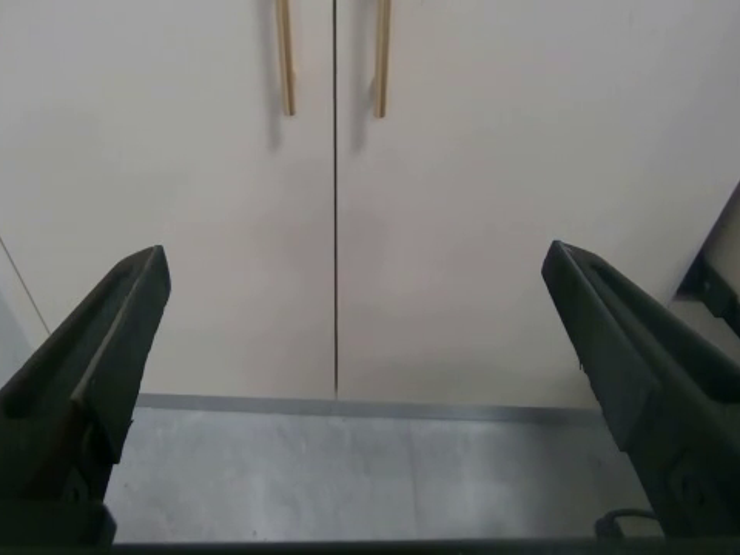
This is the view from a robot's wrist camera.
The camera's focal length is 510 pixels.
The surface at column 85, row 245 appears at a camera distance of 588 millimetres.
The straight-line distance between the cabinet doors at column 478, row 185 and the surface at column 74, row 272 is 504 millimetres.
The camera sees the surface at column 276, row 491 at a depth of 805 millimetres.
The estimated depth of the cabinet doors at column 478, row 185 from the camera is 557 millimetres.
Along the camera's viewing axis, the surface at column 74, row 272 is 613 millimetres out.
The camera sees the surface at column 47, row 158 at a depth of 514 millimetres.
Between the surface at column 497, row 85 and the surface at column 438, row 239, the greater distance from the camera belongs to the surface at column 438, row 239.
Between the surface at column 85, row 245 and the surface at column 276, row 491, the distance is 484 millimetres.
